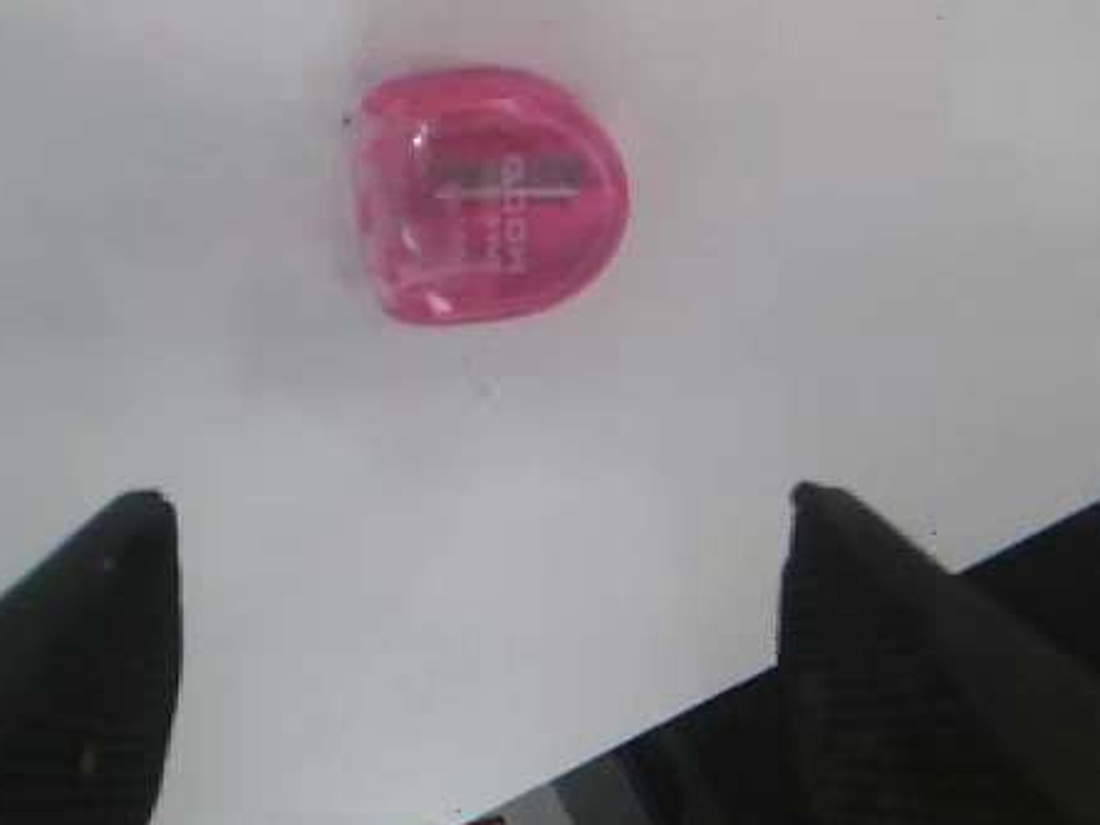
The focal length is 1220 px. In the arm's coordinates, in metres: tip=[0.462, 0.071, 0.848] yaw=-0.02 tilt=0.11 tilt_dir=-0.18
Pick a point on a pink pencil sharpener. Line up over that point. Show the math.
Pink pencil sharpener: pixel (491, 184)
Going straight down, the gripper lands at: (432, 295)
Offset right in the image ≈ 0.009 m
Offset up in the image ≈ 0.018 m
Image right, in the arm's axes = (cos(yaw), sin(yaw)) = (cos(-0.02), sin(-0.02)) = (1.000, -0.020)
Image up, in the arm's axes = (-sin(yaw), cos(yaw)) = (0.020, 1.000)
Move = offset right * image right + offset up * image up = 0.009 * (1.000, -0.020) + 0.018 * (0.020, 1.000) = (0.009, 0.018) m
Goal = tip + move = (0.462, 0.071) + (0.009, 0.018) = (0.471, 0.089) m
Length of the move = sqrt(0.009^2 + 0.018^2) = 0.02012 m
Lined up to begin with (within 0.02 m)? 0.02012 >= 0.02, so no
